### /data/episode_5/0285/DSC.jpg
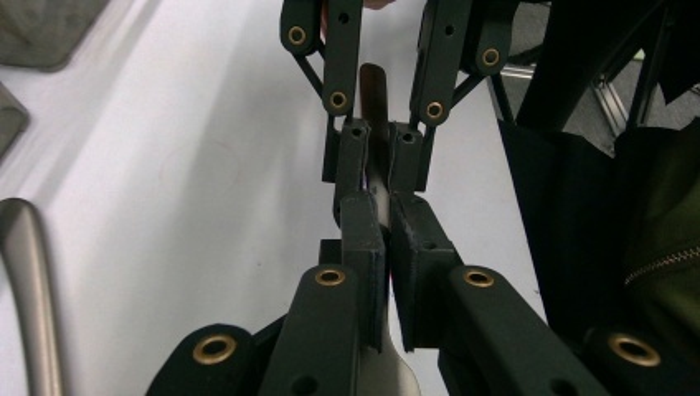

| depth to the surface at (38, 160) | 18 centimeters |
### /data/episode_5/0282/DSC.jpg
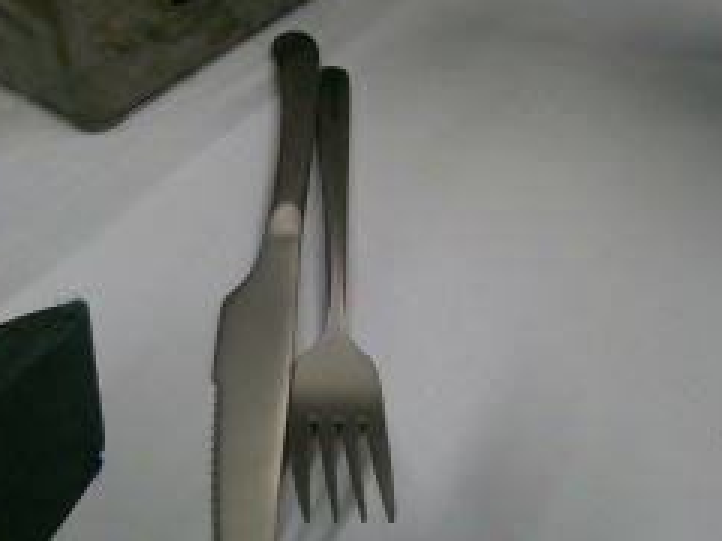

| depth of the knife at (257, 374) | 17 centimeters |
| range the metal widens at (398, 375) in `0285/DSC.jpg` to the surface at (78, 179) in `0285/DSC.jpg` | 18 centimeters |
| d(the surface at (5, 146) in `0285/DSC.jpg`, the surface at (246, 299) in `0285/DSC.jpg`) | 14 centimeters |
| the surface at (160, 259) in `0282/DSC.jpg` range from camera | 19 centimeters |
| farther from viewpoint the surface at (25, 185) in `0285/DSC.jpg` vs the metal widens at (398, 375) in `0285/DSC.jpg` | The surface at (25, 185) in `0285/DSC.jpg` |
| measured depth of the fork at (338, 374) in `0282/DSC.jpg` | 17 centimeters |
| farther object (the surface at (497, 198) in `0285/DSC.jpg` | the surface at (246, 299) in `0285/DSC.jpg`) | The surface at (497, 198) in `0285/DSC.jpg` |
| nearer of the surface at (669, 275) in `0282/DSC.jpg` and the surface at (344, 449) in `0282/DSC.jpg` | The surface at (344, 449) in `0282/DSC.jpg` |
